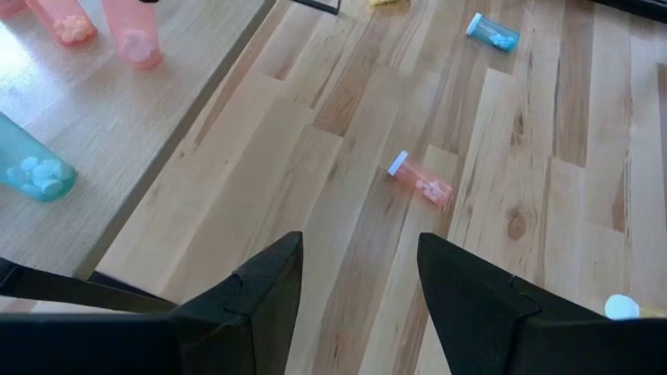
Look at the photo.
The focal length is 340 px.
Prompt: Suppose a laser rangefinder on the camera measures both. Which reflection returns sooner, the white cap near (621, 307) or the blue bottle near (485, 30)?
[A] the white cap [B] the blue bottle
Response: [A] the white cap

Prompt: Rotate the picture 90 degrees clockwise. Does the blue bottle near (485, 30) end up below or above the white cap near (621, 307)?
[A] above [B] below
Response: [A] above

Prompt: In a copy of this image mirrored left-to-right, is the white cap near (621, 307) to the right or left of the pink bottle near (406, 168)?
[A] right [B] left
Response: [B] left

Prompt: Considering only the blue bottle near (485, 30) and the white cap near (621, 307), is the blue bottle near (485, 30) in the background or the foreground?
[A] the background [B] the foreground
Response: [A] the background

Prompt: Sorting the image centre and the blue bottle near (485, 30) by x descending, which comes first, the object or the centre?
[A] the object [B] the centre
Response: [A] the object

